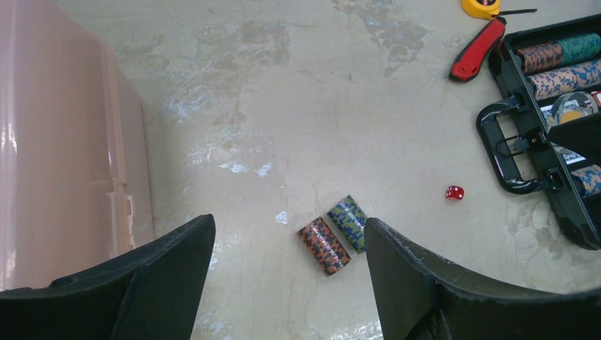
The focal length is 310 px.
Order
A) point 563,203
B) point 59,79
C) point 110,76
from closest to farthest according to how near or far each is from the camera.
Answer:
point 59,79 < point 110,76 < point 563,203

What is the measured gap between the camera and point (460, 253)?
420mm

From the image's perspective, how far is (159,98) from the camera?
43.6 cm

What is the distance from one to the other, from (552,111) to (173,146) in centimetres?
55.2

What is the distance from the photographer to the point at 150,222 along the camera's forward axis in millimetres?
388

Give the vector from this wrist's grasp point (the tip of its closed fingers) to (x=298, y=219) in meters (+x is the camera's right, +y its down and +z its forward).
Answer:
(0.000, 0.041, 0.265)

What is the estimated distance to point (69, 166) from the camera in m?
0.25

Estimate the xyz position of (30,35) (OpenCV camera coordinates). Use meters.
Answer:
(-0.212, -0.106, 0.235)

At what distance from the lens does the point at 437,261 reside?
9.0 cm

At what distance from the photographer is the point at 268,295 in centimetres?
38.9

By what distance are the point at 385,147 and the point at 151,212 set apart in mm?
333

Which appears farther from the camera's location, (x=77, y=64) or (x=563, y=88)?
(x=563, y=88)

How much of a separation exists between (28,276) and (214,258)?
0.21 m

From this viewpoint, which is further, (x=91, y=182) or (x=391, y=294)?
(x=91, y=182)

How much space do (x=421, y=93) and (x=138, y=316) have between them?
47.6 cm

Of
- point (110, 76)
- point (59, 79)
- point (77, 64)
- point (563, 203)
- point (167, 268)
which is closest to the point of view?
point (167, 268)

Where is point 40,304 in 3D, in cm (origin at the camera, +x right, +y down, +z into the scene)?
(-4.3, 2.2, 4.9)

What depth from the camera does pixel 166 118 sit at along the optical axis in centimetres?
43.0

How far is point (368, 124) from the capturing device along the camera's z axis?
451 millimetres

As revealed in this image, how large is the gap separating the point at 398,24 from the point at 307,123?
231mm

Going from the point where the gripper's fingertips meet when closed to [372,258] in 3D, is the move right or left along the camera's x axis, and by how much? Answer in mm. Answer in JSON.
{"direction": "right", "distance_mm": 36}

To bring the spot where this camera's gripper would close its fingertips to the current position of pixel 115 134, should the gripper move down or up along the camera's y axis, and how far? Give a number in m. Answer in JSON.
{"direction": "up", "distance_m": 0.061}

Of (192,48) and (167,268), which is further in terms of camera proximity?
(192,48)

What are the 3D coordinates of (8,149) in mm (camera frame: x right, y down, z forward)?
(-197, -14, 202)

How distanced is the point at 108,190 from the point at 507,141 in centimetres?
51.6

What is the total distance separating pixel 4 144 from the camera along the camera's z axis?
20.2 cm

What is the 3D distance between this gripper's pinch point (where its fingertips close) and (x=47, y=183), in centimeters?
19.8
